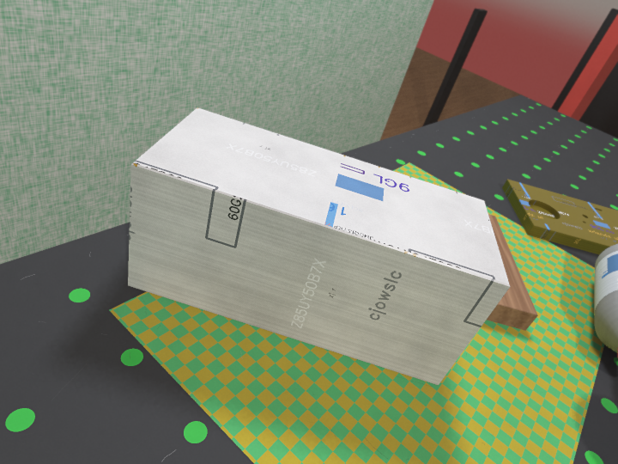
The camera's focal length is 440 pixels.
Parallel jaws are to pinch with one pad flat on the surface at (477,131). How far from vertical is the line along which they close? around 0°
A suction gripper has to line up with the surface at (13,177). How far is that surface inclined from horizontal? around 90°
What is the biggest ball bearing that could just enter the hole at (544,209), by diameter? around 3.9 cm
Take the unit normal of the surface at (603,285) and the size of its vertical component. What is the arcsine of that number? around 7°
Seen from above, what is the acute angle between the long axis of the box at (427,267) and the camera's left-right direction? around 10°
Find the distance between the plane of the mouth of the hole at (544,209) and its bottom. around 0.7 cm
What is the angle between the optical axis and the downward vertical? around 55°
